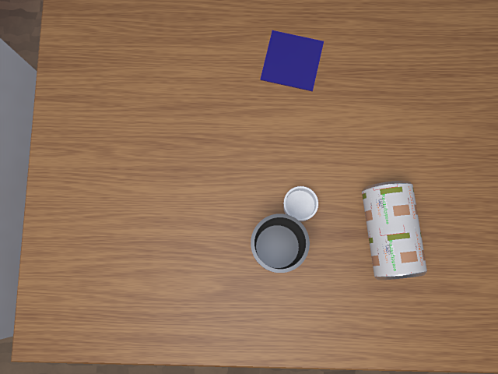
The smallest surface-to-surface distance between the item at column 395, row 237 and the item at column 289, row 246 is 8.5 centimeters.
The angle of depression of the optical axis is 81 degrees.
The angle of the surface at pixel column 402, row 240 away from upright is 89 degrees.
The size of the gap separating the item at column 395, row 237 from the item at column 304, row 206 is 5.9 centimeters.
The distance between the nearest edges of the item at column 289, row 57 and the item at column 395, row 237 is 16.0 centimeters.
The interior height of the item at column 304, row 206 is 2.0 centimeters.
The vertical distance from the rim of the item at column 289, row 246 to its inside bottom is 9.0 centimeters.
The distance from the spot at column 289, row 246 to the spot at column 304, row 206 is 5.9 centimeters.
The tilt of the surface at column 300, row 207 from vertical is 90 degrees.
